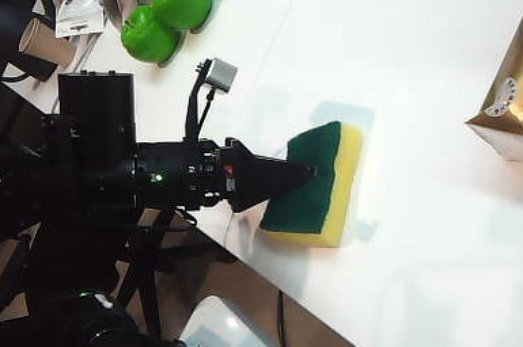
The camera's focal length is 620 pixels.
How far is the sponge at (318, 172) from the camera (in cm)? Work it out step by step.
True size ≈ 11.0 cm
Endpoints: (297, 242), (334, 120)
Size in pixels = √((334 - 297)² + (242 - 120)²) = 127 px
Depth = focal length · true size / size in pixels = 620 · 11.0 / 127 = 53.7 cm
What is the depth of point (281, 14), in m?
0.72
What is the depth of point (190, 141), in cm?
51.8
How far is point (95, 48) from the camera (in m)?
1.25
